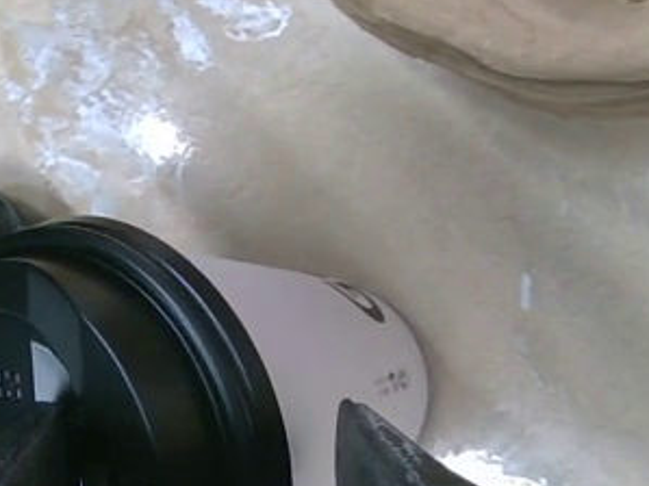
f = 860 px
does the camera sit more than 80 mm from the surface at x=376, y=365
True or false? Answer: True.
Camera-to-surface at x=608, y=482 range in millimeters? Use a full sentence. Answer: The range from the camera to the surface at x=608, y=482 is 224 mm.
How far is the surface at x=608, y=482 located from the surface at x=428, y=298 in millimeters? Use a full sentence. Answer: The segment joining the surface at x=608, y=482 and the surface at x=428, y=298 has a length of 66 mm.
